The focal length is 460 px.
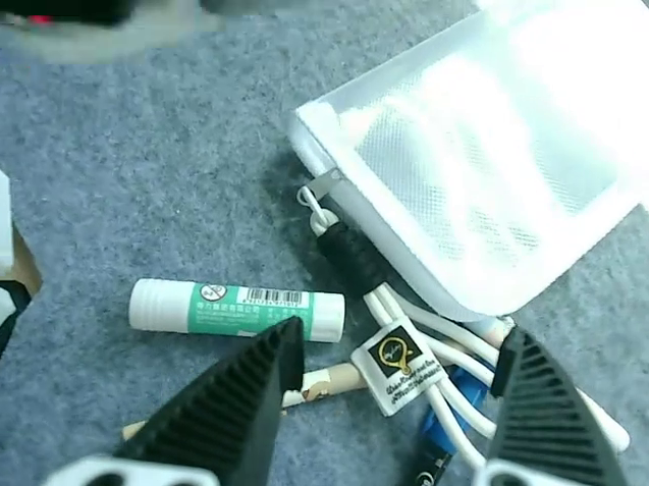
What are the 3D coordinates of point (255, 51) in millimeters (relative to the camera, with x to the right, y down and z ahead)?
(-36, -99, 239)

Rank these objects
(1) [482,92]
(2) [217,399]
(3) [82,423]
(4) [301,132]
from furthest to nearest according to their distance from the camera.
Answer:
(1) [482,92], (4) [301,132], (3) [82,423], (2) [217,399]

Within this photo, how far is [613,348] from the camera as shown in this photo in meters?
0.205

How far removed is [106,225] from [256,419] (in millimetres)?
140

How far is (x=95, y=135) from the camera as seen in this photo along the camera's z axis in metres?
0.212

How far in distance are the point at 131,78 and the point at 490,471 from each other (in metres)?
0.225

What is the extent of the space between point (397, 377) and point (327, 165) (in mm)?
99

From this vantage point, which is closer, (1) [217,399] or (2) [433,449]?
(1) [217,399]

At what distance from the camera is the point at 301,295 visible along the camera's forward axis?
0.591ft

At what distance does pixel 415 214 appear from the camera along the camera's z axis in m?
0.206

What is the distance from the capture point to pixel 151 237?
19.9 centimetres

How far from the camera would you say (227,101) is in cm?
22.7

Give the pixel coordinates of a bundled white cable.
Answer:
(404, 371)

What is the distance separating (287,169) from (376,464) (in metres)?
0.132

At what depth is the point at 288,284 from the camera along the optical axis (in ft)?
0.650

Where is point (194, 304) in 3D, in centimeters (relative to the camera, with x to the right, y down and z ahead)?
(-4.9, 2.3, 17.3)

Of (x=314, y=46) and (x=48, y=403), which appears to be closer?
(x=48, y=403)

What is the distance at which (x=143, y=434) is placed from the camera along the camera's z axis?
0.268 feet

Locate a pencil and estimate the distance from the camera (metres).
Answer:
(324,384), 0.176 metres

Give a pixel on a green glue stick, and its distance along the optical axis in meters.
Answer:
(238,307), 0.174 meters
